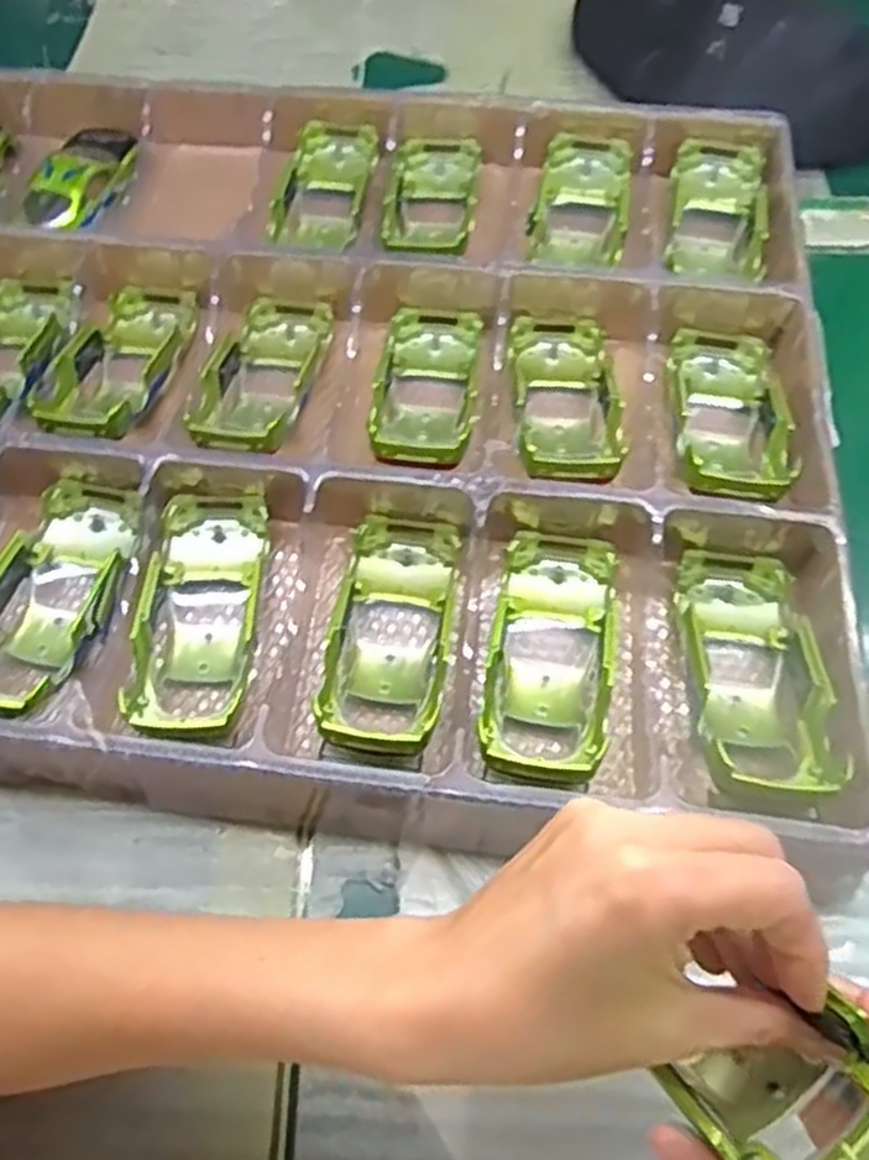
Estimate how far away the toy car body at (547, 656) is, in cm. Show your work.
Edges: (566, 537), (536, 780)
Real size ≈ 11.1 cm
Apparent size = √((566 − 536)² + (780 − 537)²) = 245 px
Focal length ≈ 920 px
Distance = focal length × real size ÷ apparent size = 920 × 11.1 ÷ 245 = 41.7 cm
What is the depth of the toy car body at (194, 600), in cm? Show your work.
Edges: (216, 494), (176, 738)
Real size ≈ 11.6 cm
Apparent size = √((216 − 176)² + (738 − 494)²) = 247 px
Distance = focal length × real size ÷ apparent size = 920 × 11.6 ÷ 247 = 43.2 cm
